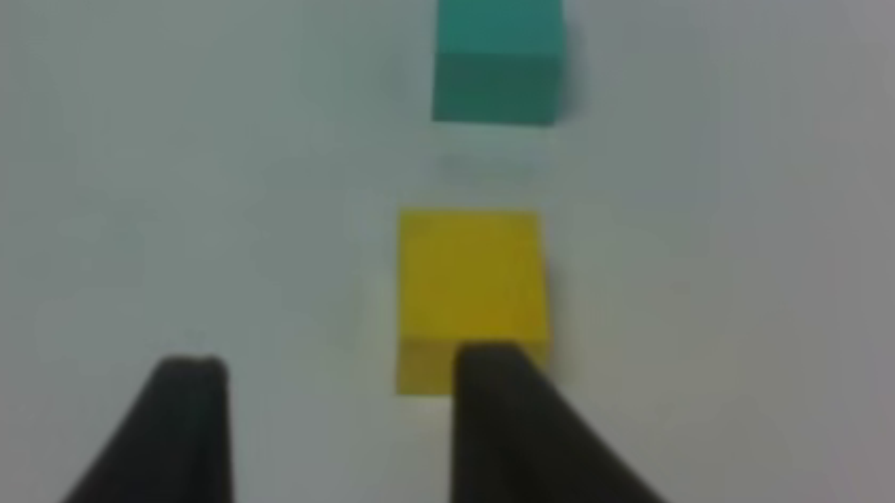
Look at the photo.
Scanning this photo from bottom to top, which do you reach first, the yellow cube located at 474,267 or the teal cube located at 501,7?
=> the yellow cube
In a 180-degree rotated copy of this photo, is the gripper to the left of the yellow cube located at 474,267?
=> no
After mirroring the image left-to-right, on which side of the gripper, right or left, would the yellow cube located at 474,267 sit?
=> left
